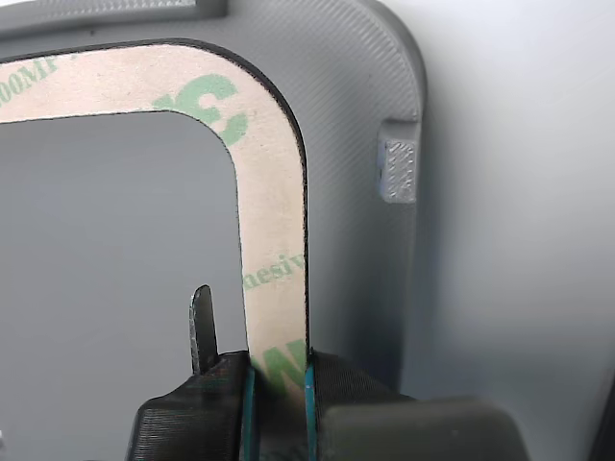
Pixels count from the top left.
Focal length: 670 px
Question: How far is the surface at [442, 211] from where the picture was taken?
Answer: 7.9 inches

Question: How far is the surface at [367, 122] from where the picture was taken?
Answer: 5.7 inches

Question: How far is the surface at [209, 197] from where the picture was taken?
Answer: 6.4 inches

Question: How far is the surface at [537, 171] from where the picture was taken?
Answer: 7.5 inches

